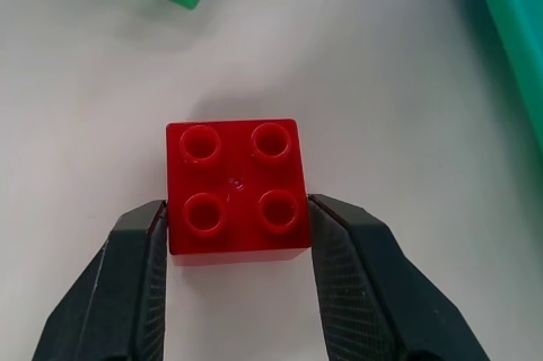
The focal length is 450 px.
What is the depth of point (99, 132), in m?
0.130
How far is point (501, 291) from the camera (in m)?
0.117
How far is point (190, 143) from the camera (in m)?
0.099
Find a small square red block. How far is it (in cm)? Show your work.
Pixel: (234, 187)
Opposite edges: (168, 194), (305, 189)
Span in the image = √((305 − 168)² + (194 − 189)²) = 137 px
True span ≈ 2.9 cm
Distance = focal length × true span ÷ span in the image = 450 × 2.9 ÷ 137 = 9.5 cm
